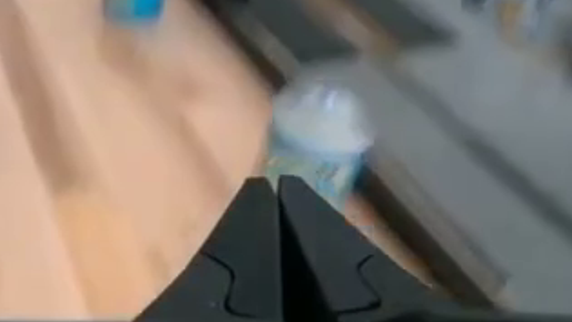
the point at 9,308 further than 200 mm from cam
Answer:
yes
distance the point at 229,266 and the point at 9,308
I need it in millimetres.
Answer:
308 mm
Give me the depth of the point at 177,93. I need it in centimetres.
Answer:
52 cm
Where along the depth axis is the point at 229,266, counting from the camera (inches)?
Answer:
3 in
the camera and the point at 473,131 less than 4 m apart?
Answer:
yes
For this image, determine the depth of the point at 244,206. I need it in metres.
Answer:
0.09 m
